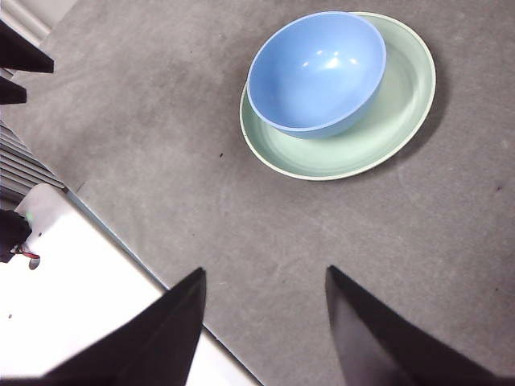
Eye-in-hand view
- the blue bowl seen at (315, 74) L/R: right
- side shift to align with the green plate seen at (401, 106): 13.5 centimeters right
- fingertips to the green plate seen at (401, 106) along approach axis: 26.2 centimeters
